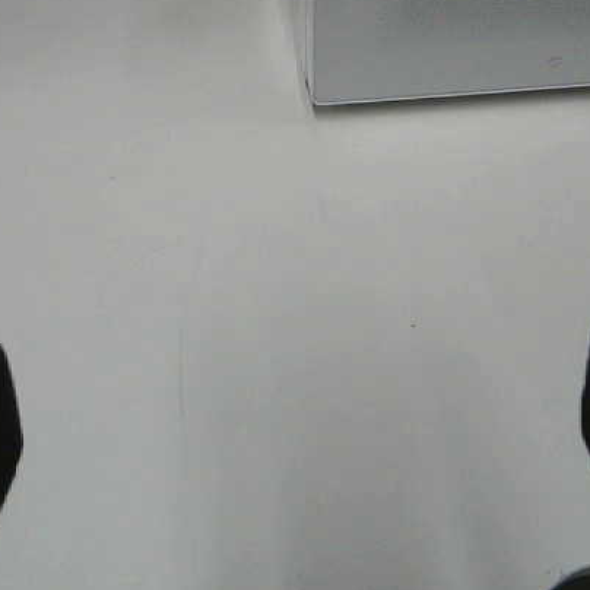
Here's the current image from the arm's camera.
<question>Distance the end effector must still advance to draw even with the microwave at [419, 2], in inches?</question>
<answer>Approx. 15.2 inches</answer>
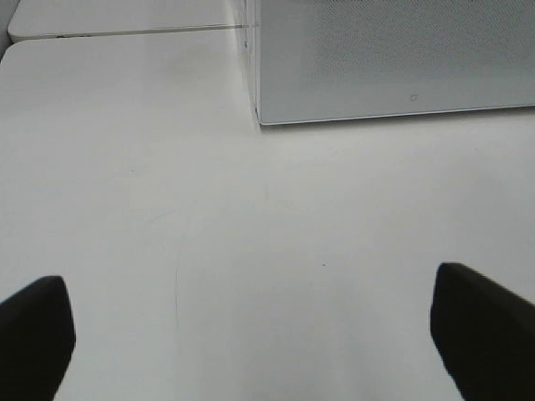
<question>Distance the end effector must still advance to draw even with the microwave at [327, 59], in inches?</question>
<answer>Approx. 14.6 inches</answer>
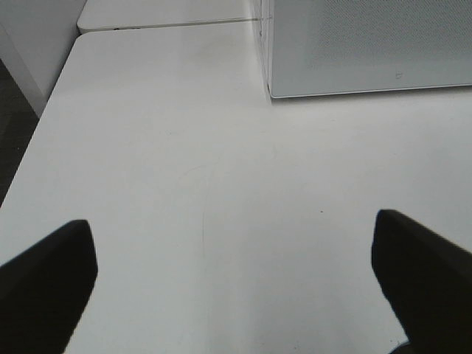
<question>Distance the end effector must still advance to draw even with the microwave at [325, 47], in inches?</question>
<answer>Approx. 14.4 inches</answer>
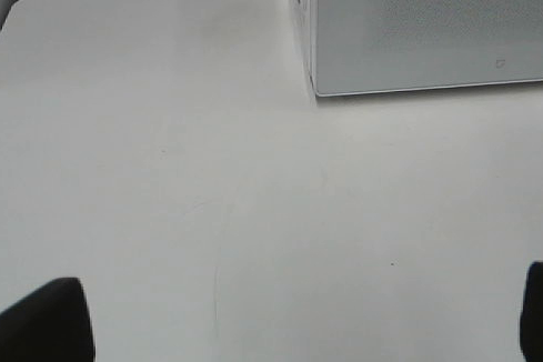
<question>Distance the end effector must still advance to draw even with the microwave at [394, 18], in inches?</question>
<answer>Approx. 15.2 inches</answer>
